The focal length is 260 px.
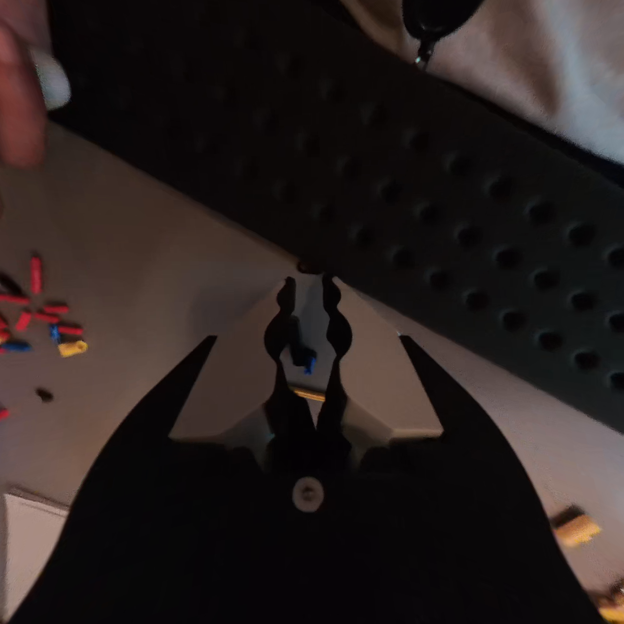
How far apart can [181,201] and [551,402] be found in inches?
10.08

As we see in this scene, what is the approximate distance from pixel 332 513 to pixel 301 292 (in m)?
0.12

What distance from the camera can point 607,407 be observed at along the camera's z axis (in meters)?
0.14

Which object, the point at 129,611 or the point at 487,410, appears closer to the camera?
the point at 129,611

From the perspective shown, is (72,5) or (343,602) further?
(72,5)

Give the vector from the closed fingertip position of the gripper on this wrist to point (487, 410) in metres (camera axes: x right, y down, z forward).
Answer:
(0.113, 0.078, 0.015)

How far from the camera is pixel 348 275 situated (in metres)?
0.14

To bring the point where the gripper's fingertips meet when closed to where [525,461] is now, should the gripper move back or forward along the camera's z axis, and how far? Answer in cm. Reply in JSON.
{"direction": "forward", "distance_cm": 2.1}

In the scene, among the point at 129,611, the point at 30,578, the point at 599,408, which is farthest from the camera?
the point at 30,578

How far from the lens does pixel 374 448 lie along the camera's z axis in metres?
0.06

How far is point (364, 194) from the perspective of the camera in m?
0.13

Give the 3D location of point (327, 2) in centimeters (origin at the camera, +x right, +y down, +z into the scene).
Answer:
(0.8, -14.8, 12.5)

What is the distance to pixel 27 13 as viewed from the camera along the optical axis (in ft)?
0.34

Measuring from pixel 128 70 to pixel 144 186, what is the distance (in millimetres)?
52

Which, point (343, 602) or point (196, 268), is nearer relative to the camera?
point (343, 602)

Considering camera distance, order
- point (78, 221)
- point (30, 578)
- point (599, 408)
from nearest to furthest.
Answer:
point (599, 408), point (78, 221), point (30, 578)

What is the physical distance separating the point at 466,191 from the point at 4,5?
0.20 m

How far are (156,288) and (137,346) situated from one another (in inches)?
1.79

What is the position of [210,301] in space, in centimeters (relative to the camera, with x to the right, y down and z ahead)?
(-6.5, -0.7, 16.8)

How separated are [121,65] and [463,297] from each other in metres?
0.20

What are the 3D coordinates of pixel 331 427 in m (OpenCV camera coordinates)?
(0.013, 0.074, 0.168)

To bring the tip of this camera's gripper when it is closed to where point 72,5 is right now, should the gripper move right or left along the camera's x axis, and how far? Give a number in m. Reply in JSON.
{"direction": "left", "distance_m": 0.109}

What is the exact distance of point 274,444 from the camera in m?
0.17

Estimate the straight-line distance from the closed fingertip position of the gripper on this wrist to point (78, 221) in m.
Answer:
0.15

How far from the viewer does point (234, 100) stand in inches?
4.80

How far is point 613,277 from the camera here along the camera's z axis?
0.12 m

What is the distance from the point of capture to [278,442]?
0.559ft
